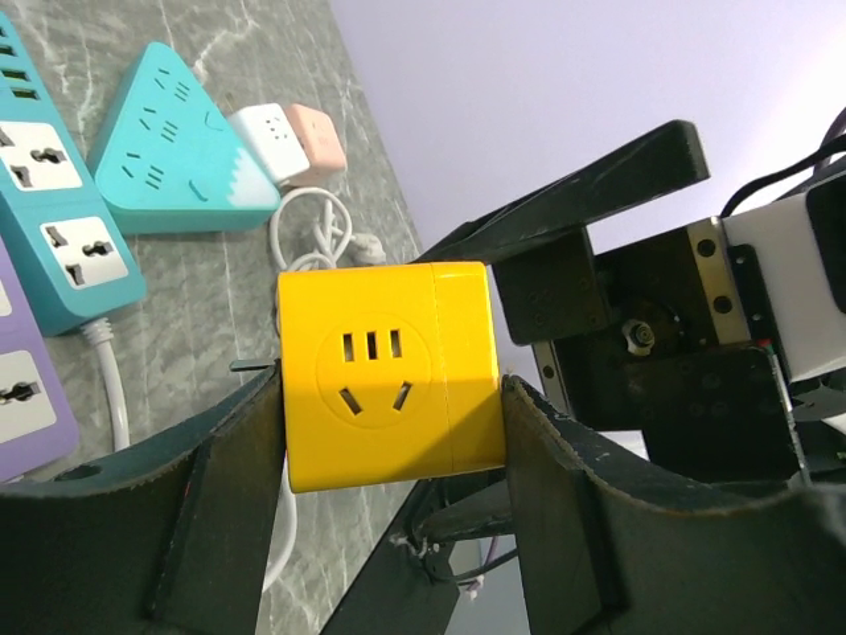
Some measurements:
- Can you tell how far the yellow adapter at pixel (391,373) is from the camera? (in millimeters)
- About 133 millimeters
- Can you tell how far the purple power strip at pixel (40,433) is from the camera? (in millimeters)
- About 211 millimeters
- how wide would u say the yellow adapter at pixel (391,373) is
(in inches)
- About 2.1 inches
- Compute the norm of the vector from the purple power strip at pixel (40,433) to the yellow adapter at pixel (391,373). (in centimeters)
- About 17.2 centimeters
